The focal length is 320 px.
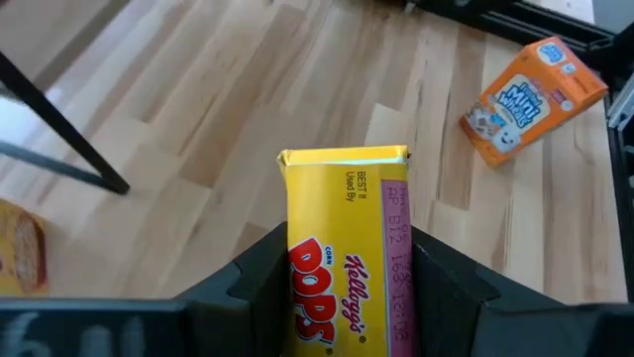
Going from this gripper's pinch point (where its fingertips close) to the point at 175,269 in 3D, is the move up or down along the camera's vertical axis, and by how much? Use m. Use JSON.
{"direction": "down", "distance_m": 0.059}

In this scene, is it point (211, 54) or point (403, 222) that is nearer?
point (403, 222)

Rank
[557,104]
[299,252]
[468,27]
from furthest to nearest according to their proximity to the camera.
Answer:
1. [468,27]
2. [557,104]
3. [299,252]

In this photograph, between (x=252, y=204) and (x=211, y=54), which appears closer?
(x=252, y=204)

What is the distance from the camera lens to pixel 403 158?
0.279 ft

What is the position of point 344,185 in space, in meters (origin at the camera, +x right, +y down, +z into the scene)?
(0.006, 0.001, 0.081)

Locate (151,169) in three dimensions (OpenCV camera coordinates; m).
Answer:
(-0.168, -0.012, 0.319)

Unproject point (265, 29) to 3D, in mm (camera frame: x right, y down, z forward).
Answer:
(-70, -200, 420)

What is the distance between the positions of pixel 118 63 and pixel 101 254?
0.219 metres

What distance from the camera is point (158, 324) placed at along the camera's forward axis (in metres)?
0.035

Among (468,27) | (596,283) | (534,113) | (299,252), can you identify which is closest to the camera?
(299,252)

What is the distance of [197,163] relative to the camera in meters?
0.329

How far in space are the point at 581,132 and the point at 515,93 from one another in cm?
19.0

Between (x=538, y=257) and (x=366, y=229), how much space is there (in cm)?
35.3

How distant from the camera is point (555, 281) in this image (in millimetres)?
334

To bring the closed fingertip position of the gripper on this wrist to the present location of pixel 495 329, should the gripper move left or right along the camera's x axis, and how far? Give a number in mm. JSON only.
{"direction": "right", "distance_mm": 20}

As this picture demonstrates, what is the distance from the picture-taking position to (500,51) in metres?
0.473

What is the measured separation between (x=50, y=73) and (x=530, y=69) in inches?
14.84

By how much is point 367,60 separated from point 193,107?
8.94 inches

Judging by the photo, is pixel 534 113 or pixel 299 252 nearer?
pixel 299 252

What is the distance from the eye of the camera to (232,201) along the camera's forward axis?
0.318 meters

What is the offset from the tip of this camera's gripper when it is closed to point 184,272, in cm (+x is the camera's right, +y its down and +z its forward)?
(-13.0, 6.2, 17.5)

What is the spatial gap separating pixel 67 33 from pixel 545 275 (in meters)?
0.458

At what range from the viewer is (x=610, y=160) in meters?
0.416

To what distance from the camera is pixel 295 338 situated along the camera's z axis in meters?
0.079

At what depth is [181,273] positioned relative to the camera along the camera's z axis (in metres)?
0.284

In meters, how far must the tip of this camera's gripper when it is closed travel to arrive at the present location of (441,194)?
0.277
